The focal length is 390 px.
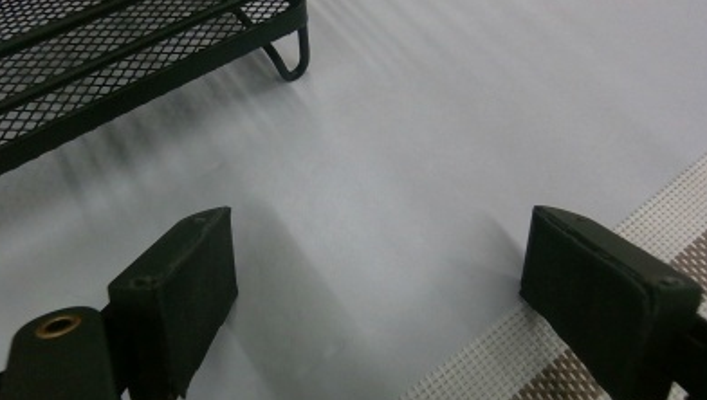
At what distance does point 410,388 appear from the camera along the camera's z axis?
0.299 ft

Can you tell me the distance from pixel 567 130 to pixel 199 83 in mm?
119

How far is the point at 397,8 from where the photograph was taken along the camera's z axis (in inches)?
5.73

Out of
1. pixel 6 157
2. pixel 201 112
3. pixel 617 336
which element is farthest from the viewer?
pixel 201 112

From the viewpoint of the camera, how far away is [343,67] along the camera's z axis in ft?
0.437

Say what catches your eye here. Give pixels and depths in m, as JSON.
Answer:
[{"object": "striped placemat", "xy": [554, 388], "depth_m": 0.091}]

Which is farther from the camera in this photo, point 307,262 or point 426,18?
point 426,18

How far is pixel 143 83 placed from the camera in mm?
91

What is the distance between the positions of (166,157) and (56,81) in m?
0.041

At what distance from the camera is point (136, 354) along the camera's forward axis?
6.0 centimetres

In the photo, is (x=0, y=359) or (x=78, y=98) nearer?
(x=0, y=359)

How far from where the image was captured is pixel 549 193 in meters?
0.113

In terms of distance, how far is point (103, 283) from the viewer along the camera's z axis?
0.332 feet

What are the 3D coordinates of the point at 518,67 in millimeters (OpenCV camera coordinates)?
(56, -45, 134)

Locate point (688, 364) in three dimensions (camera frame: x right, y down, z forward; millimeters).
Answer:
(49, 24, 58)

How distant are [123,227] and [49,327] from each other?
0.184ft

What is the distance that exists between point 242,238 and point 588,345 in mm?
83

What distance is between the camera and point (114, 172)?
11.5 centimetres
